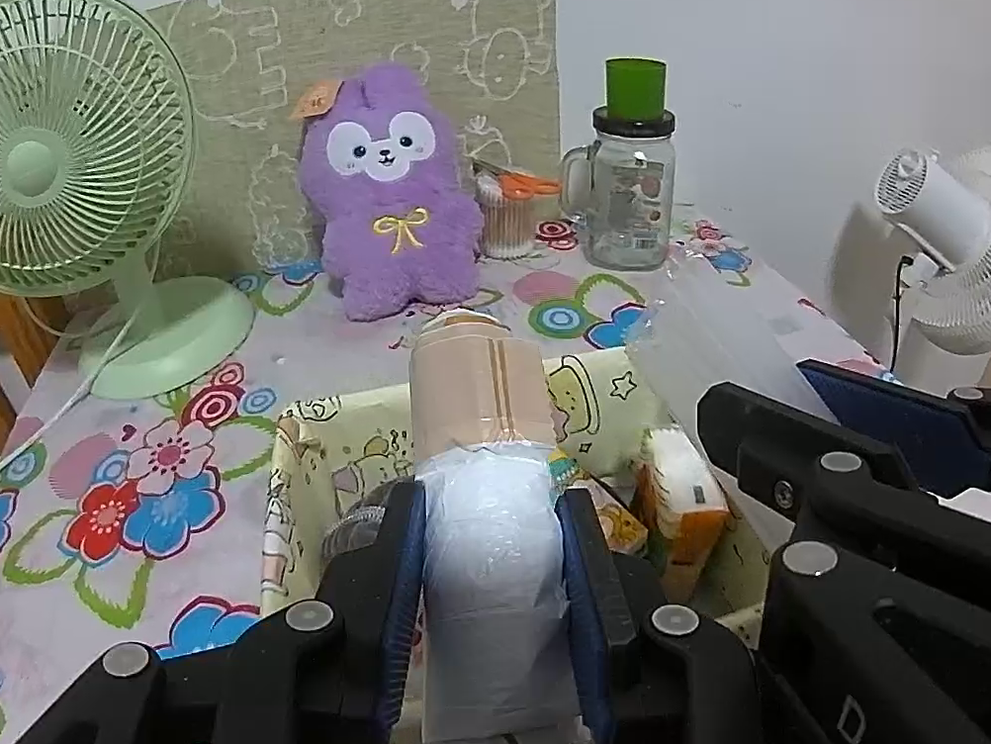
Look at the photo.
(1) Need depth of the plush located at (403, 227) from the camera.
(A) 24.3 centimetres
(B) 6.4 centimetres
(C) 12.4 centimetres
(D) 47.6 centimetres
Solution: D
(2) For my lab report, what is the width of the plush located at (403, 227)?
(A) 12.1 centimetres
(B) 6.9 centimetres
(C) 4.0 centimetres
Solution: A
